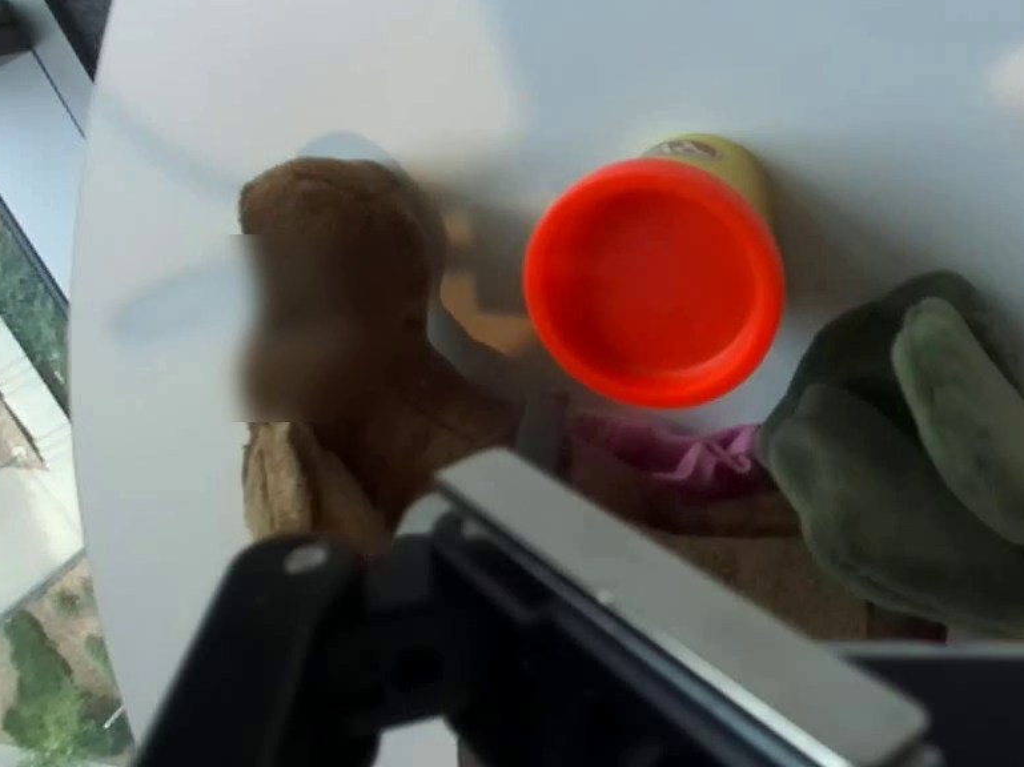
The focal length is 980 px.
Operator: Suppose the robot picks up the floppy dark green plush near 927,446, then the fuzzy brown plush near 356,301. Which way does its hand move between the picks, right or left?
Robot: left
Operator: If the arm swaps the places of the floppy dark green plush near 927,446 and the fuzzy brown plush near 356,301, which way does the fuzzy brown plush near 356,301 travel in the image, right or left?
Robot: right
